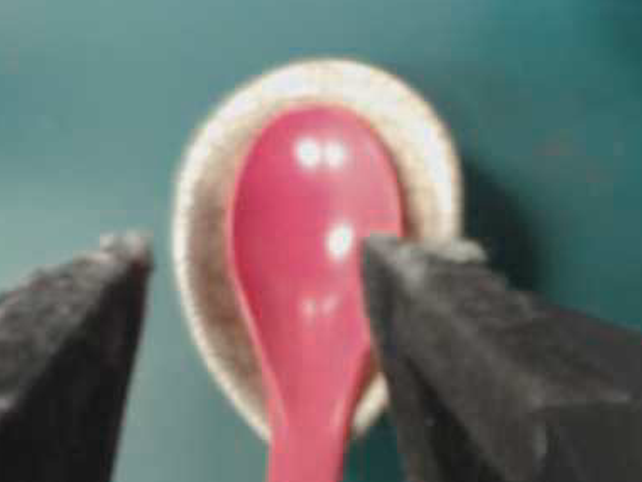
[request] Looking at this photo, what's the depth of the glossy pink-red spoon seen at column 306, row 312? Give it in mm.
[reply] 245 mm
[request] Looking at this photo, what's the depth of the spot at pixel column 306, row 391? Give it in mm.
[reply] 233 mm
[request] Looking at this photo, what's the depth of the spot at pixel column 357, row 421? Give it in mm.
[reply] 230 mm
[request] Looking at this photo, what's the depth of the spot at pixel column 582, row 349? Give it in mm.
[reply] 103 mm
[request] Looking at this photo, what's the depth of the spot at pixel column 350, row 180? Give it in mm.
[reply] 249 mm
[request] Looking at this photo, what's the depth of the spot at pixel column 184, row 259? Give it in mm.
[reply] 253 mm
[request] How far back from the lens is the spot at pixel column 296, row 146? Give it in mm.
[reply] 255 mm
[request] In this picture, how far from the camera is the spot at pixel column 299, row 327? Give it in mm.
[reply] 243 mm
